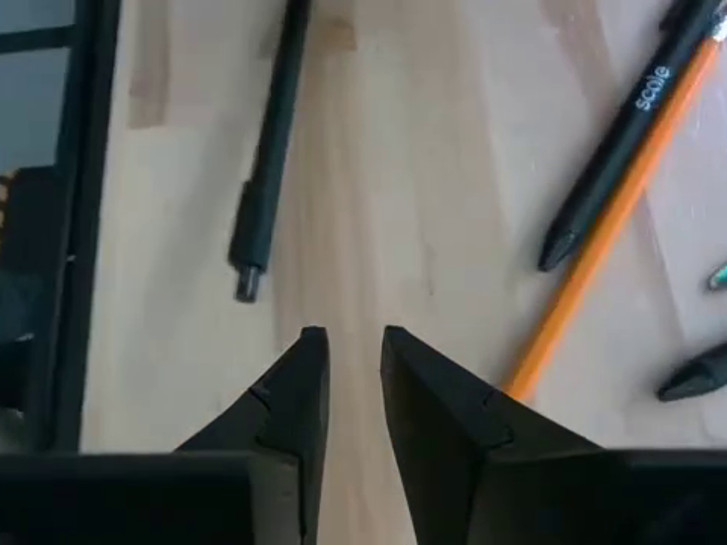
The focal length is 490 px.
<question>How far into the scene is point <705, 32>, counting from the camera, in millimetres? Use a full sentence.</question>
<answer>The depth of point <705, 32> is 181 mm.</answer>
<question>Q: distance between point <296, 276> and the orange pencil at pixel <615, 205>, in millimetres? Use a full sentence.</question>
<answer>The 3D distance between point <296, 276> and the orange pencil at pixel <615, 205> comes to 104 mm.</answer>
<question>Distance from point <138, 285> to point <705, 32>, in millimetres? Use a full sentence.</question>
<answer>Measured point to point, point <705, 32> and point <138, 285> are 214 mm apart.</answer>
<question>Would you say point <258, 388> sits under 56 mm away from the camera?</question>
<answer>No</answer>
